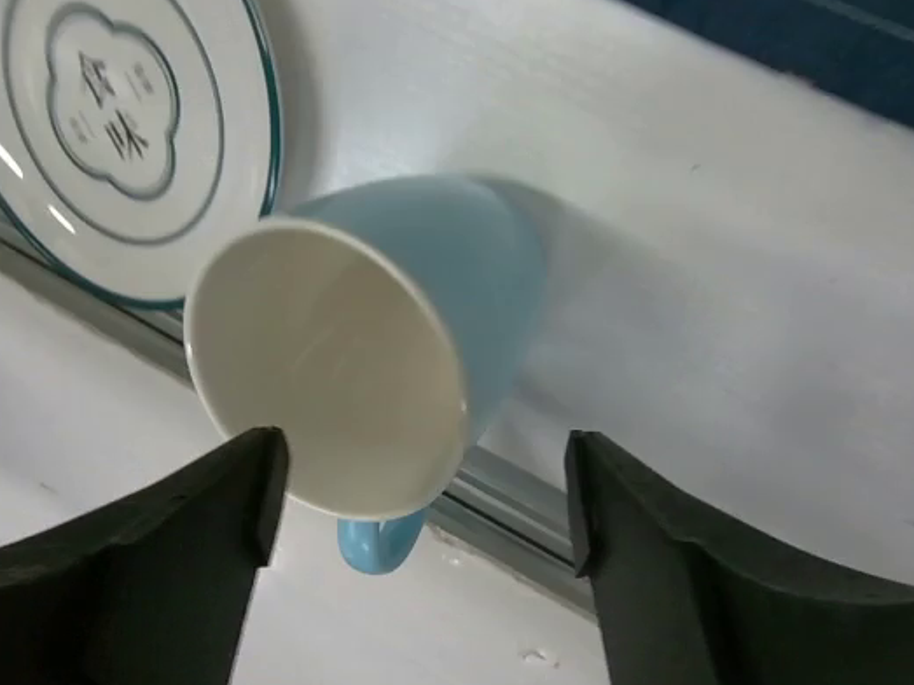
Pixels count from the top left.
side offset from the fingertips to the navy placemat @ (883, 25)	0.117 meters right
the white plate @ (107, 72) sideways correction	0.136 meters left
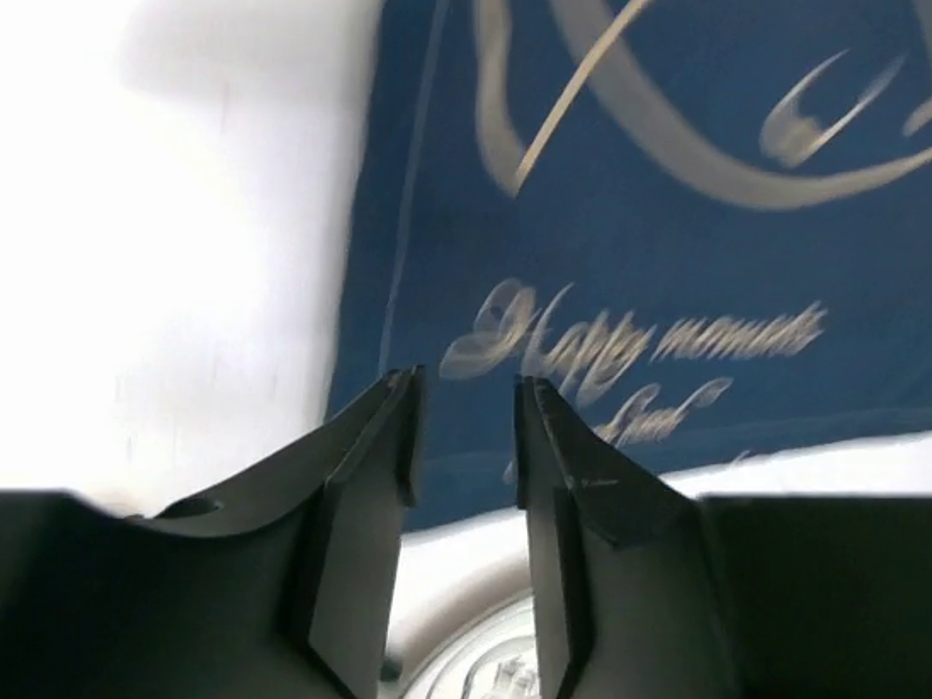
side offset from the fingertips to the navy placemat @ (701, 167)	0.084 meters right
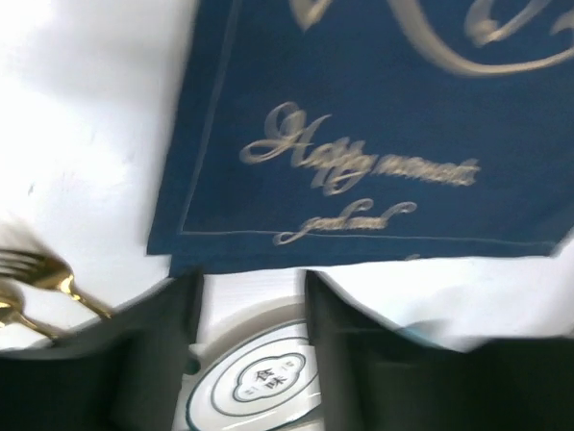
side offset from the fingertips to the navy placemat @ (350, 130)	0.057 meters right
